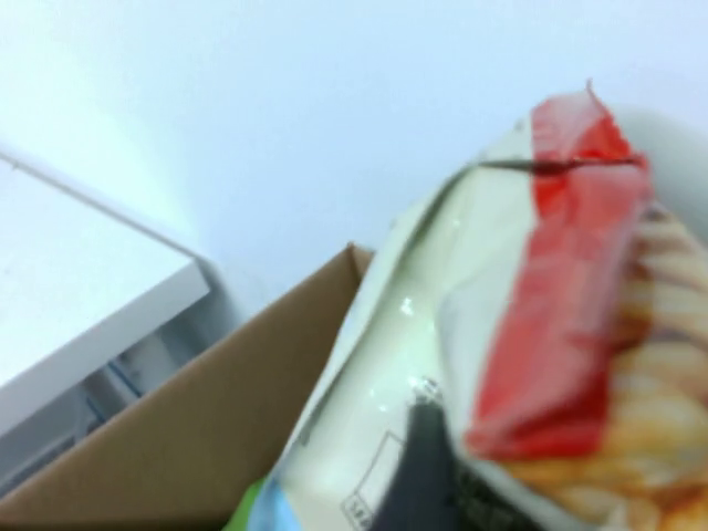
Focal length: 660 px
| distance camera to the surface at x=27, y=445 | 453 mm |
